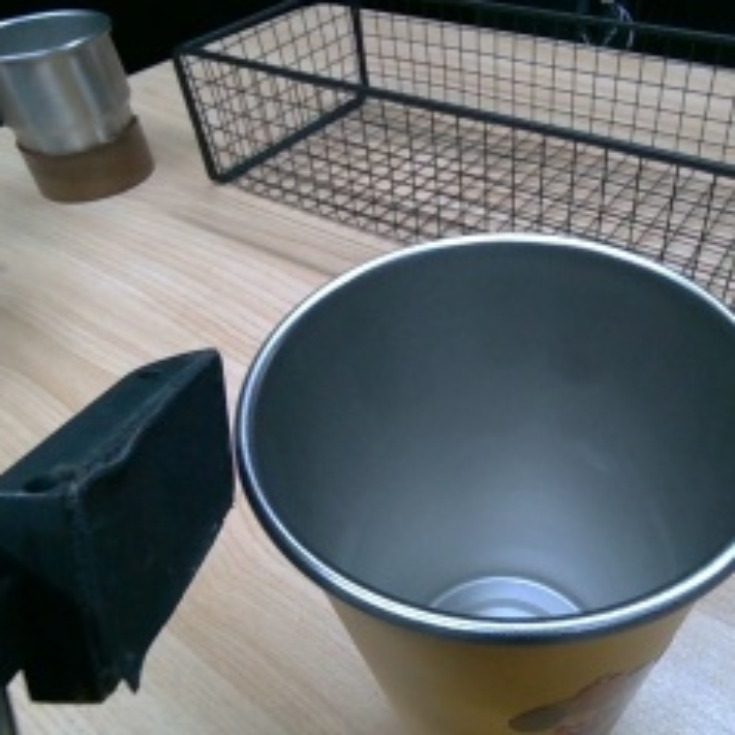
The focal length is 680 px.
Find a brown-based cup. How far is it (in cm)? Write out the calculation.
Position in the image: (63, 88)
Edges: (9, 123), (127, 86)
Size in the image = √((127 − 9)² + (123 − 86)²) = 124 px
Physical size ≈ 6.5 cm
Distance from the camera = focal length × physical size / size in the image = 680 × 6.5 / 124 = 35.6 cm
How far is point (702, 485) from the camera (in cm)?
10.9
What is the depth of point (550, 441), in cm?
14.8
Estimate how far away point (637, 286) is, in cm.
11.5
